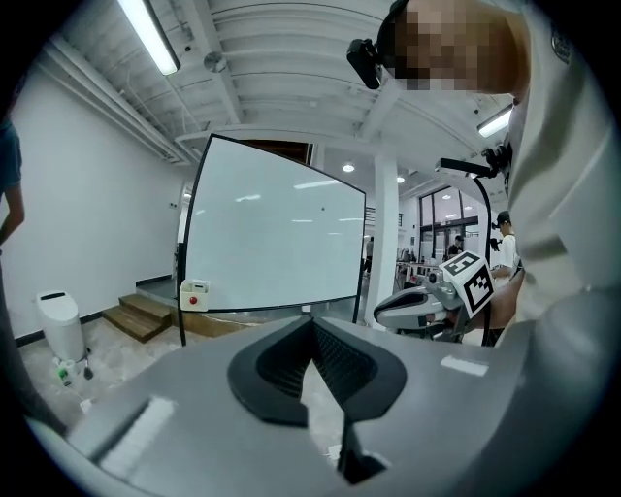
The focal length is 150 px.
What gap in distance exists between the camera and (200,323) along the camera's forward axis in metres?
1.413

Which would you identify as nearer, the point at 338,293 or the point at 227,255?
the point at 227,255

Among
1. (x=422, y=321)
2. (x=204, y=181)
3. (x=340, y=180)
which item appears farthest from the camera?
(x=340, y=180)

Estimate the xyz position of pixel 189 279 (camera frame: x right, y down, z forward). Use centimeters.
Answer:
(-55.5, 15.1, 55.6)

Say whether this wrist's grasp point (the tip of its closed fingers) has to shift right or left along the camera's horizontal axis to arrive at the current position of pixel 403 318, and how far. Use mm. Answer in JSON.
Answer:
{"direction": "right", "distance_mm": 126}

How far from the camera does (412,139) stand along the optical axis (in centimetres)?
162.1

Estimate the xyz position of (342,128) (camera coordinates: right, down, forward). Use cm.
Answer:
(42.6, -157.9, 163.2)

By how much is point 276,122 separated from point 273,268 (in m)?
1.917

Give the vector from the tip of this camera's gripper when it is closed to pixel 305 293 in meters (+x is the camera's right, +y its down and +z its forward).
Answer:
(-0.039, 0.243, 0.781)

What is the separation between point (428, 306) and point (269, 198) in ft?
2.577

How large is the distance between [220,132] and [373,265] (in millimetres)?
2722

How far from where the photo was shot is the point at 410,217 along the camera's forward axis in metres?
5.391

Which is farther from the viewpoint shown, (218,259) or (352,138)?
(352,138)

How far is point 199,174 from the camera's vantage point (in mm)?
561

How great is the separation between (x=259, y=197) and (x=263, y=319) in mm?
1490

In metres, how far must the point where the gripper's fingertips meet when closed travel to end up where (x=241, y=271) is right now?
0.681

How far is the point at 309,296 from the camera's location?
35.76 inches

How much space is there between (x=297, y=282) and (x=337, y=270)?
32.5 centimetres

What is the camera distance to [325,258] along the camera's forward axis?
974 millimetres

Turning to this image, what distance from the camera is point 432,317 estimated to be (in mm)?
166

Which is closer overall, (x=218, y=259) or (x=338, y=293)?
(x=218, y=259)

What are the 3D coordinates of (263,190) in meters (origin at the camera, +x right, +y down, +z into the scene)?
(-0.250, -0.298, 0.737)

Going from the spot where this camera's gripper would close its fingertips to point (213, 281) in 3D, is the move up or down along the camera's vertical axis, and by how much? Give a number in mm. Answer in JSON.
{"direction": "down", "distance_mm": 112}

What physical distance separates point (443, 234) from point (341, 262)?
6.539 metres

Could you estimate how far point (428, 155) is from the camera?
1794 millimetres

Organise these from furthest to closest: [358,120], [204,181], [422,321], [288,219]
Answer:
1. [358,120]
2. [288,219]
3. [204,181]
4. [422,321]

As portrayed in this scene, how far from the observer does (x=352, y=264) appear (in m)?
1.119
